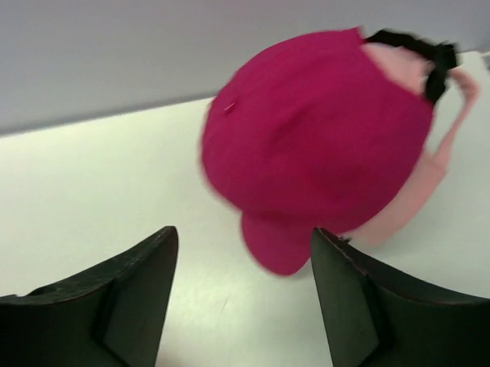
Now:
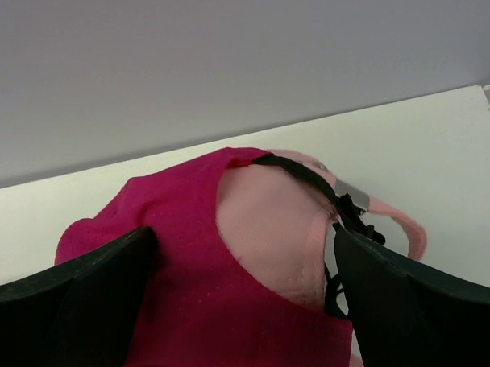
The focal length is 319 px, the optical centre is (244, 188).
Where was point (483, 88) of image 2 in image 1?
[478, 54]
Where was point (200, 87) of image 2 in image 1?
[272, 31]
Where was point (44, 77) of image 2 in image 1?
[164, 9]
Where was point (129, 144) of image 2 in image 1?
[197, 86]
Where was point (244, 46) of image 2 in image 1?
out of view
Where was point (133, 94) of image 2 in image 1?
[221, 33]
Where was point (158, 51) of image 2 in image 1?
out of view
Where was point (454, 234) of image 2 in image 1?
[460, 156]
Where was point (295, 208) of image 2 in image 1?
[393, 50]
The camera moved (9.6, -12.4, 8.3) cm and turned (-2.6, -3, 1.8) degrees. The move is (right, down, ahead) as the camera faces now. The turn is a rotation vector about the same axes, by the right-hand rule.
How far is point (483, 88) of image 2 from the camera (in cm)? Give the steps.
Match in image 1: (478, 54)
Lens distortion: small
Corrected for the turn = (478, 54) rotated by (2.6, 3, -1.8) degrees = (505, 22)
Parallax in y = 22 - 88 = -66 px
Pixels from centre = 22 - 188 = -166 px
Depth = (focal length × move down - pixels from centre × move ahead) / parallax = (319 × (-12.4) - (-166) × 8.3) / (-66) = (-3955.6 - (-1377.8)) / (-66) = -2577.8 / (-66) = 39.1 cm
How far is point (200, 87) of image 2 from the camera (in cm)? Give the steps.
Match in image 1: (272, 31)
Lens distortion: small
Corrected for the turn = (272, 31) rotated by (2.6, 3, -1.8) degrees = (284, 11)
Parallax in x = 284 - 200 = 84 px
Pixels from centre = 284 - 244 = 40 px
Depth = (focal length × move right - pixels from centre × move ahead) / parallax = (319 × 9.6 - 40 × 8.3) / 84 = (3062.4 - 332) / 84 = 2730.4 / 84 = 32.5 cm
